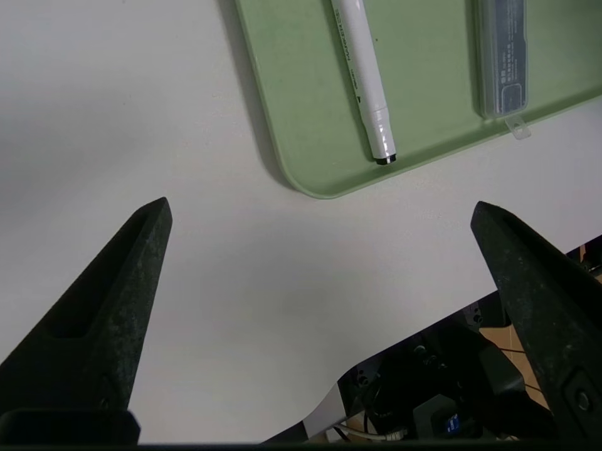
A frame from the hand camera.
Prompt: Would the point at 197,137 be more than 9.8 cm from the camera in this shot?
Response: yes

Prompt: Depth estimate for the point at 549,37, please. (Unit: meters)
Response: 0.317 m

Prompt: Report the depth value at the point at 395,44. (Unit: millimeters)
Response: 265 mm

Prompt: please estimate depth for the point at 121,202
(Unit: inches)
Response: 8.8 in

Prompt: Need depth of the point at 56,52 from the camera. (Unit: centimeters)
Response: 19.6 cm

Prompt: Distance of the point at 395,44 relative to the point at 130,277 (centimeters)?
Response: 24.2 cm

